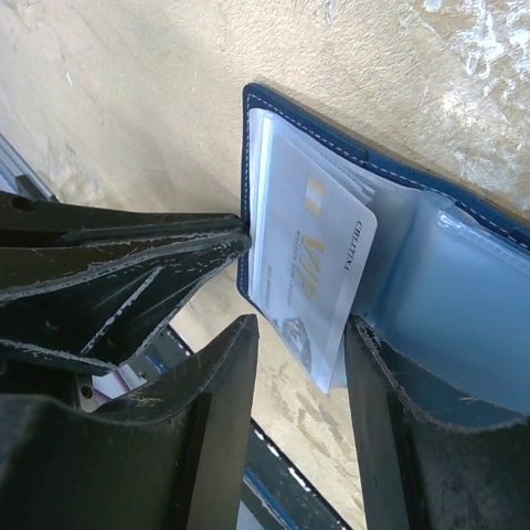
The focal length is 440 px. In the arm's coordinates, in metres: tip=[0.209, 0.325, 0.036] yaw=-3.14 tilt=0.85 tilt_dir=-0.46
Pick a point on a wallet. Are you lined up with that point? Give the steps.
Wallet: pixel (504, 320)
Going straight down, the gripper lands at: (317, 312)
Offset right in the image ≈ 0.059 m
Offset up in the image ≈ 0.026 m
Image right, in the arm's axes = (cos(yaw), sin(yaw)) = (cos(-3.14), sin(-3.14)) = (-1.000, -0.002)
Image up, in the arm's axes = (-sin(yaw), cos(yaw)) = (0.002, -1.000)
Move = offset right × image right + offset up × image up = 0.059 × (-1.000, -0.002) + 0.026 × (0.002, -1.000) = (-0.059, -0.026) m
New position = tip + move = (0.209, 0.325) + (-0.059, -0.026) = (0.150, 0.299) m
Length of the move = √((-0.059)² + (-0.026)²) = 0.064 m
Lined up (within 0.02 m)? 0.064 ≥ 0.02, so no
